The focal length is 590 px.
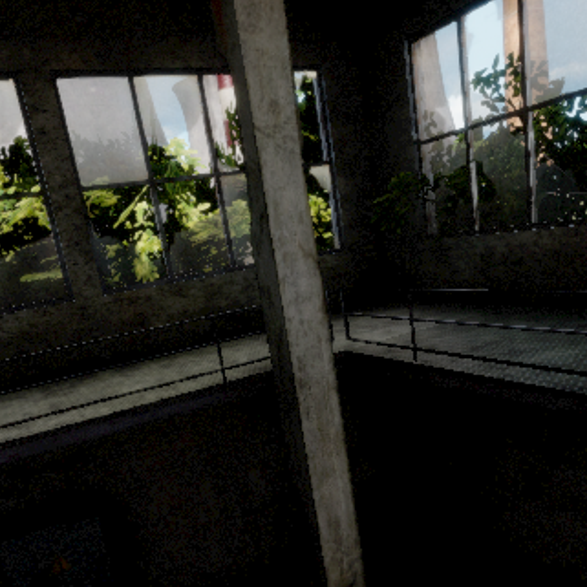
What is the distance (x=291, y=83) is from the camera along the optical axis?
217 inches

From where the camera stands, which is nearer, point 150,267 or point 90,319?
point 90,319

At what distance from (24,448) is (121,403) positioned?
3.11ft

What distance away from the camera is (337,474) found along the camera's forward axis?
19.0 ft

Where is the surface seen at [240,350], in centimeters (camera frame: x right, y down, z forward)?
(-67, 76, 738)

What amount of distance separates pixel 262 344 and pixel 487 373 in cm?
350

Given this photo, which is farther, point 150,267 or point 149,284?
point 150,267

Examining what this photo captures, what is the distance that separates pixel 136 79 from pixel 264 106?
78433mm

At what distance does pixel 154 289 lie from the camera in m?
7.94

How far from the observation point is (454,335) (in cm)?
626

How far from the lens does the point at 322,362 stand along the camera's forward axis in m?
5.68

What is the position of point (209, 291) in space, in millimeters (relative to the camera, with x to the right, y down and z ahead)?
(-1177, 35, 8295)

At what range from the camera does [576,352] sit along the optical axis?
15.9ft

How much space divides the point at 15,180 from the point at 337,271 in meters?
8.20

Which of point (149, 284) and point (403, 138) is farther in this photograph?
point (403, 138)

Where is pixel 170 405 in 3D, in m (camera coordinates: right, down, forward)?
(-1.19, 1.11, 5.59)

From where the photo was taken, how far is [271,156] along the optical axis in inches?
213

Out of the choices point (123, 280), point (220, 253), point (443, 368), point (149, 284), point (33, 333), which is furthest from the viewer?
point (123, 280)

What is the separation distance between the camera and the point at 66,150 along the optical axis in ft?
24.5

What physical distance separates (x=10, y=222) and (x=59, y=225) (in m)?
5.39

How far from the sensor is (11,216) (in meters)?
11.8

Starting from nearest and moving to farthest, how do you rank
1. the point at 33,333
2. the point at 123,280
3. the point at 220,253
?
1. the point at 33,333
2. the point at 220,253
3. the point at 123,280

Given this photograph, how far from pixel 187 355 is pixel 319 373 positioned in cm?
252
